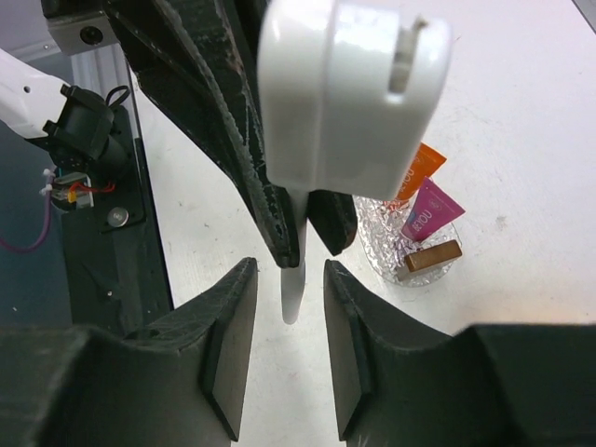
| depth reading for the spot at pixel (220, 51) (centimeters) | 6.8 |
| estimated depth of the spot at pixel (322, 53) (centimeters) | 5.0 |
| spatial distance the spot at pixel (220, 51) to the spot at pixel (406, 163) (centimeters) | 4.0 |
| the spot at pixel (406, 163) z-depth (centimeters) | 6.3 |
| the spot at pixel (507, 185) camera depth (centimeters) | 48.6 |
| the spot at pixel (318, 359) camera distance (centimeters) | 44.3 |
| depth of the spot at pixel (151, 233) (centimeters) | 51.1 |
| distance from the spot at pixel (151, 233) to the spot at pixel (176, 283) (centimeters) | 8.2 |
